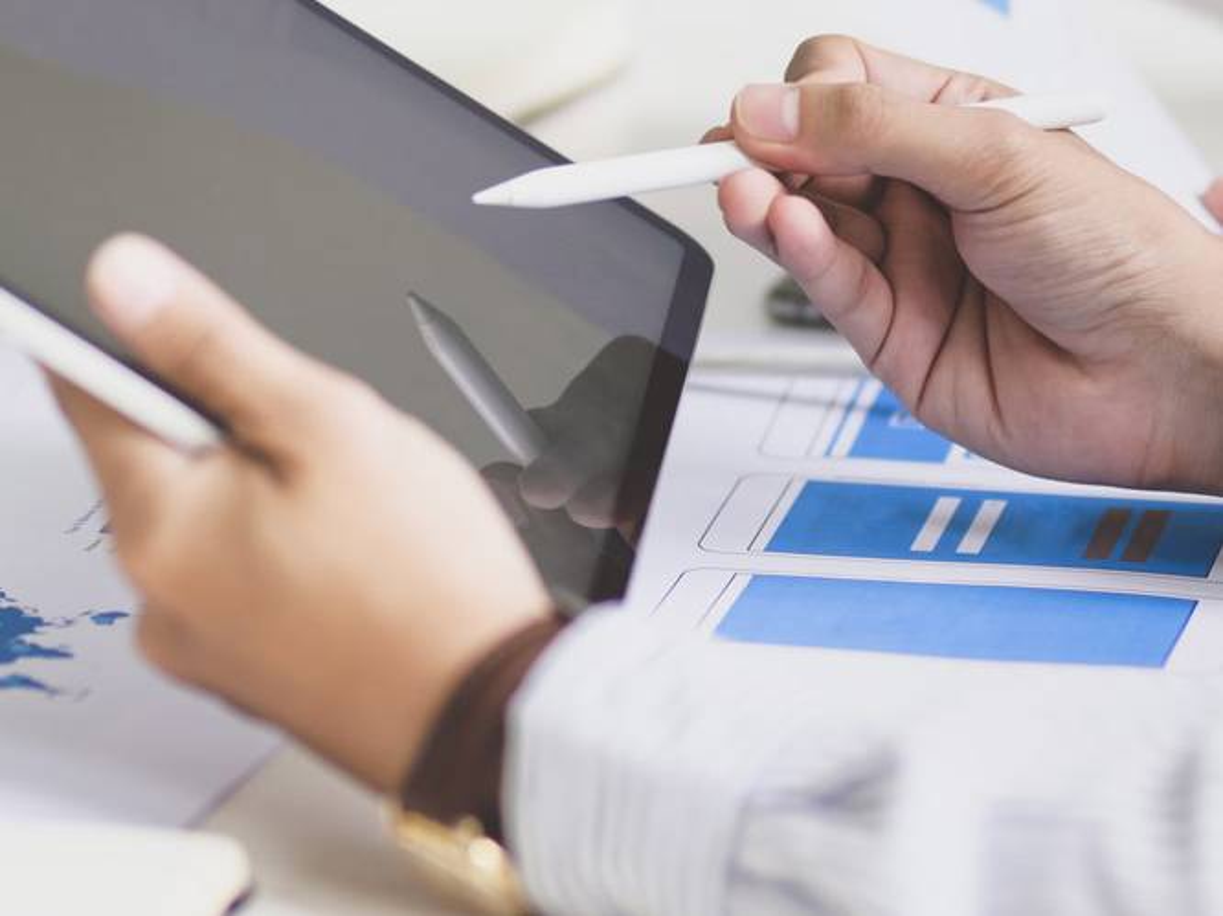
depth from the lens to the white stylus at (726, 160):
625 mm.
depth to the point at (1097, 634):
599 mm.
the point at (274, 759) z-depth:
551 mm.
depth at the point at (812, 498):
671 mm.
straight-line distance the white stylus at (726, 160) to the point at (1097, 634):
151 mm.
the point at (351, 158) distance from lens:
622 mm.
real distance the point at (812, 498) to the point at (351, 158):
157 mm.
